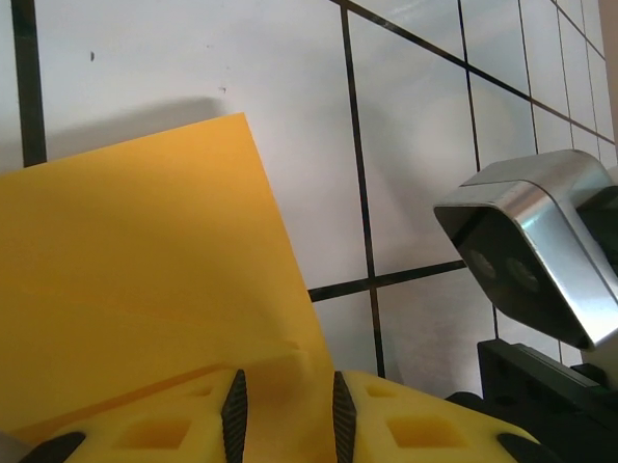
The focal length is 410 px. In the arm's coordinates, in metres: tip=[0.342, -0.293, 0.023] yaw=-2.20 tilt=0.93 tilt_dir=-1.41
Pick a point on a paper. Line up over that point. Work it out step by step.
Paper: at (130, 278)
Spot straight below the gripper: (260, 382)
Offset right in the picture ≈ -0.033 m
Offset up in the picture ≈ 0.024 m
Picture right, in the arm's axes = (cos(yaw), sin(yaw)) = (cos(-2.20), sin(-2.20)) = (-0.589, -0.808)
Picture up, in the arm's axes = (-sin(yaw), cos(yaw)) = (0.808, -0.589)
Move = offset right × picture right + offset up × picture up = -0.033 × (-0.589, -0.808) + 0.024 × (0.808, -0.589) = (0.039, 0.013) m
New position = tip + move = (0.342, -0.293) + (0.039, 0.013) = (0.381, -0.280) m
Distance to move = √(0.039² + 0.013²) = 0.041 m
Lined up before the move (within 0.02 m)? 0.041 ≥ 0.02, so no
